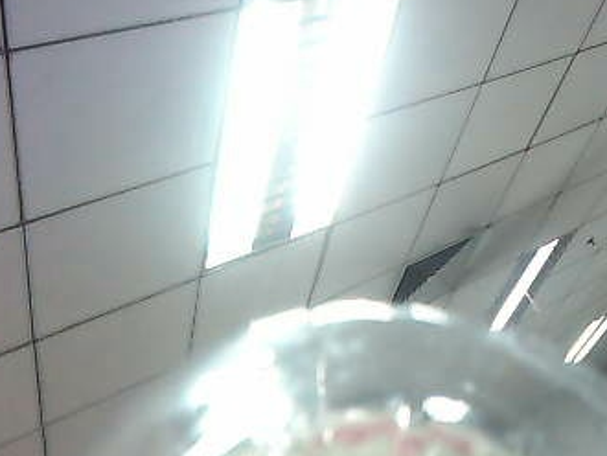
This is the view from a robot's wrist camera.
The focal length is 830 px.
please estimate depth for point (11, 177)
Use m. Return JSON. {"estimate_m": 2.383}
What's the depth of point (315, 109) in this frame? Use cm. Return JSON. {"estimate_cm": 284.0}
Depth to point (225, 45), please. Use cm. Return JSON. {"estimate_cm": 241.0}
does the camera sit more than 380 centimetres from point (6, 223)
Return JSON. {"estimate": false}
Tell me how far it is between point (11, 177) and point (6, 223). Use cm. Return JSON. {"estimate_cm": 18.0}
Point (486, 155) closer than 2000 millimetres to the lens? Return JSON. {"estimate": false}
